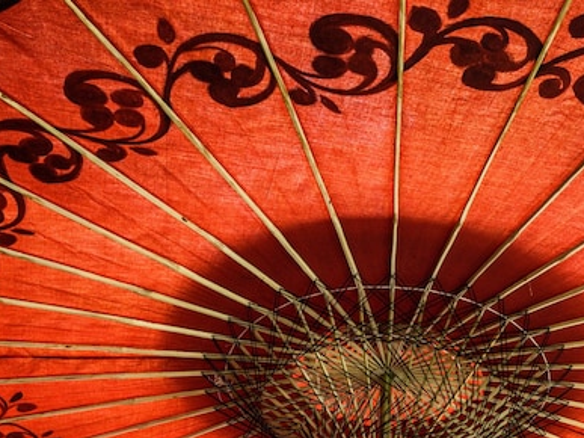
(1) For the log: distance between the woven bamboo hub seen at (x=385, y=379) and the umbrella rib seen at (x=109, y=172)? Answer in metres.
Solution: approx. 0.6 meters
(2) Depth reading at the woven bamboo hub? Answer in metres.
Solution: approx. 2.0 meters
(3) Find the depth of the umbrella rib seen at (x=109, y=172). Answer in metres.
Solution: approx. 1.8 meters
